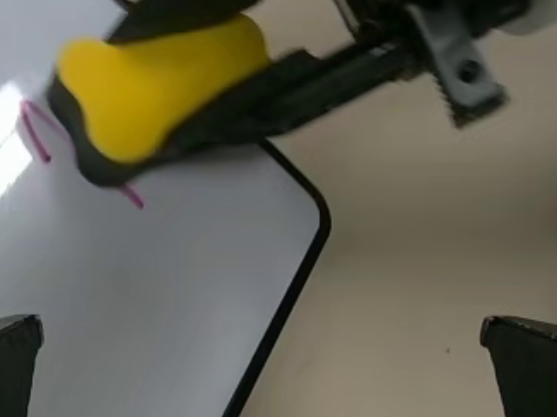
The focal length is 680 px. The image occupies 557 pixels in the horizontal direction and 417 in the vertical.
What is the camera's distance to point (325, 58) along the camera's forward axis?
0.581 ft

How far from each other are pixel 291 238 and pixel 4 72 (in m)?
0.097

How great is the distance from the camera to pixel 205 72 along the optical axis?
0.193m

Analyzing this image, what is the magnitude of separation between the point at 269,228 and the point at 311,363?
0.044 metres

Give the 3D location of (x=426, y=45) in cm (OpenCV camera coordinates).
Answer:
(3.4, -3.8, 16.7)

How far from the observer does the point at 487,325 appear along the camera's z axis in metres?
0.108

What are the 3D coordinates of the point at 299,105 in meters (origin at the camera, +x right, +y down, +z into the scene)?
(0.005, -0.026, 0.177)

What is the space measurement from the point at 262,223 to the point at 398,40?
0.067 metres

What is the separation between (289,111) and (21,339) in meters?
0.104

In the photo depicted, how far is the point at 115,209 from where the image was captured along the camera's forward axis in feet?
0.600

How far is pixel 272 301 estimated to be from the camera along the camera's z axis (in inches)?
7.96

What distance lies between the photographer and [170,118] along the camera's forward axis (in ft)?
0.608

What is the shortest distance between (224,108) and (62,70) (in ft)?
0.143

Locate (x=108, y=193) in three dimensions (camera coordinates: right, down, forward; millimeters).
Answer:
(-47, -4, 184)

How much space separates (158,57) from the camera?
0.187m

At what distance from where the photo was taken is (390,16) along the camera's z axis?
17.7cm

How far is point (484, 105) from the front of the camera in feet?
0.534
